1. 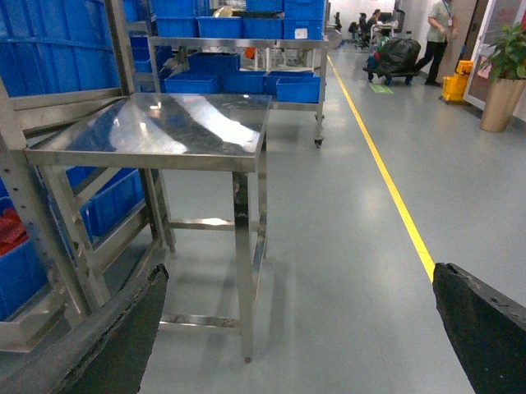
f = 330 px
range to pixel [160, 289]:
9 centimetres
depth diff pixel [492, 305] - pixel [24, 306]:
-83 centimetres
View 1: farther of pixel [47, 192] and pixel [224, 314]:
Pixel [224, 314]
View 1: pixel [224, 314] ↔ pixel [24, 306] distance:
67 centimetres
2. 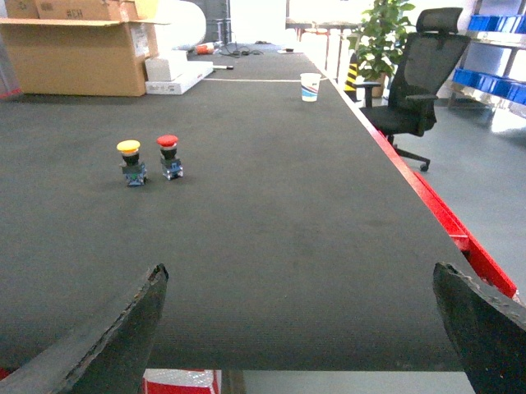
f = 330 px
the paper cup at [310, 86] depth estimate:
116 centimetres
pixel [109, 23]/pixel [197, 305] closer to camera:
Pixel [197, 305]
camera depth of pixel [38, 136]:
86 centimetres
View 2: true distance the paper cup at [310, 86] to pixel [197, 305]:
97 centimetres
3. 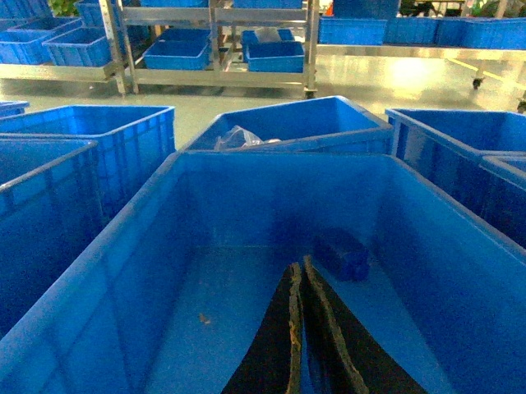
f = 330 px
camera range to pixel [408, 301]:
40 centimetres
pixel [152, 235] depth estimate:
34 centimetres
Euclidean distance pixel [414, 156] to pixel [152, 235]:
62 centimetres
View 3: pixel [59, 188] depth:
44 centimetres
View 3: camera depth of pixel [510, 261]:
24 centimetres
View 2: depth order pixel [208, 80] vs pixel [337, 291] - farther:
Pixel [208, 80]
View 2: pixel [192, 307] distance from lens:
38 centimetres
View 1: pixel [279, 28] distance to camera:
270 centimetres
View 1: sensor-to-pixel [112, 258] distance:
129 centimetres
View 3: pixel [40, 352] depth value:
17 centimetres
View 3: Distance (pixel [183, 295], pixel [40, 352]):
27 centimetres
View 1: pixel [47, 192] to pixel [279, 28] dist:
241 centimetres
